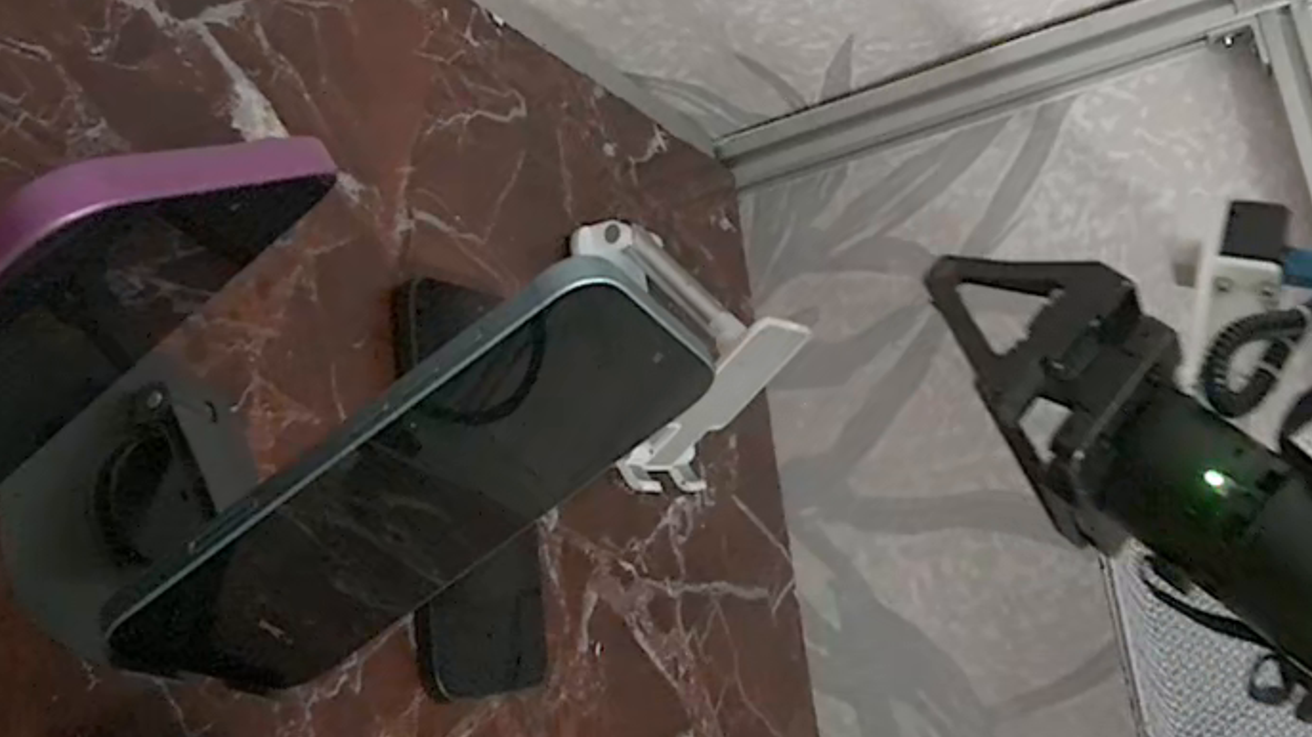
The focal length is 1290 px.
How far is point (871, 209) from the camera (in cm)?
88.4
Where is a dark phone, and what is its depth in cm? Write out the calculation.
Pixel: (571, 367)
Edge pixels: (174, 675), (658, 308)
Apparent size = sqrt((658 - 174)^2 + (675 - 308)^2) = 607 px
True size: about 14.9 cm
Distance from the camera = focal length * true size / apparent size = 1290 * 14.9 / 607 = 31.7 cm
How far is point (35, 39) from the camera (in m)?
0.36
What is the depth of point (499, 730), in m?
0.48
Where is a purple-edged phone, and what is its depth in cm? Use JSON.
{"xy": [102, 254], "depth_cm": 20.7}
